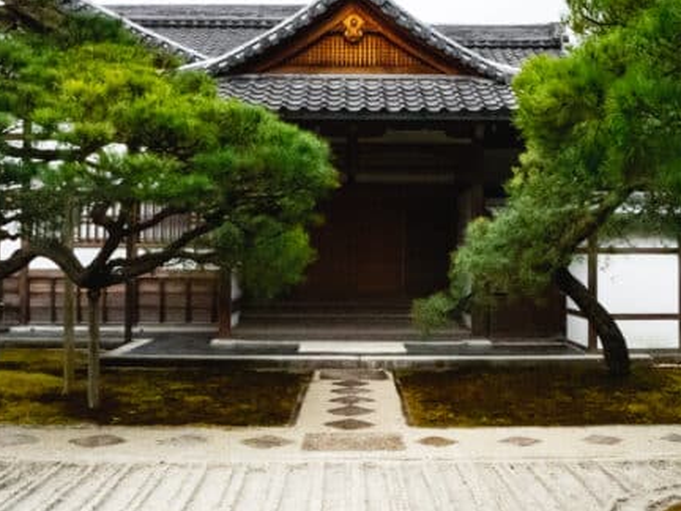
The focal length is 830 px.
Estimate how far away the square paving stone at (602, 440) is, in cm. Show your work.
Edge pixels: (582, 438), (621, 441)
True span ≈ 38.8 cm
Span in the image = √((621 − 582)² + (441 − 438)²) = 39 px
Depth = focal length × true span ÷ span in the image = 830 × 38.8 ÷ 39 = 825.7 cm
